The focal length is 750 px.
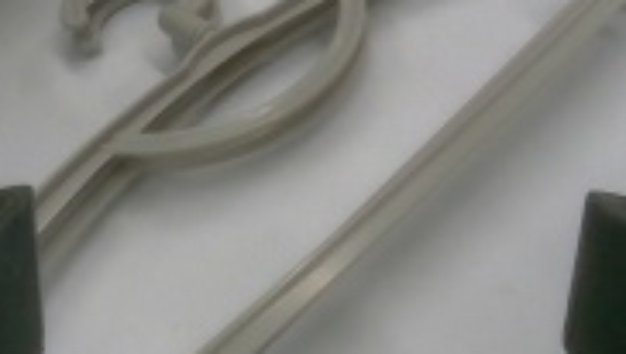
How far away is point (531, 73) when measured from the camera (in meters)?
0.258

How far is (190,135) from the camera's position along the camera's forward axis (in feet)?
0.837

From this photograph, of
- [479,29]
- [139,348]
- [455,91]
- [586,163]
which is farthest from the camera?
[479,29]

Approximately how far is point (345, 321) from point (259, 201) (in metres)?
0.055

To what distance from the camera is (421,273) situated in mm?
234

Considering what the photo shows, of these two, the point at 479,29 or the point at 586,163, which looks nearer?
the point at 586,163

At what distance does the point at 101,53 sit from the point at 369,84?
0.116m

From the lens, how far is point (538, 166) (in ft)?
0.848

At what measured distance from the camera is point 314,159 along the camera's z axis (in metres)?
0.267

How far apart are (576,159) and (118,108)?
169 millimetres

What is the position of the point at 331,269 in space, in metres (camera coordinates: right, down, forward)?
(0.005, 0.026, 0.212)

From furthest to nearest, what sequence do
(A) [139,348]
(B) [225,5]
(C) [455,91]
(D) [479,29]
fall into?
1. (B) [225,5]
2. (D) [479,29]
3. (C) [455,91]
4. (A) [139,348]

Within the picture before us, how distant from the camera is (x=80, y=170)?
0.245 m

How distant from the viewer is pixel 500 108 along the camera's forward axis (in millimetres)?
249

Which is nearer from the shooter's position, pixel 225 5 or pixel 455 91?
pixel 455 91

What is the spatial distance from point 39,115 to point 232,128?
0.297 ft

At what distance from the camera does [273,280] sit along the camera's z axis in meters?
0.236

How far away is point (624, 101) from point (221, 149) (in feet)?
0.468

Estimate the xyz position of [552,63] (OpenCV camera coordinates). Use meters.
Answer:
(0.080, -0.038, 0.261)

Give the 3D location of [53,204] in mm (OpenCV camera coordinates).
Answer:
(-86, 9, 239)

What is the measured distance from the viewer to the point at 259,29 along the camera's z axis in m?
0.289

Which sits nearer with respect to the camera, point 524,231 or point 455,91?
point 524,231

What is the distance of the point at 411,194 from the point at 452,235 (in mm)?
25
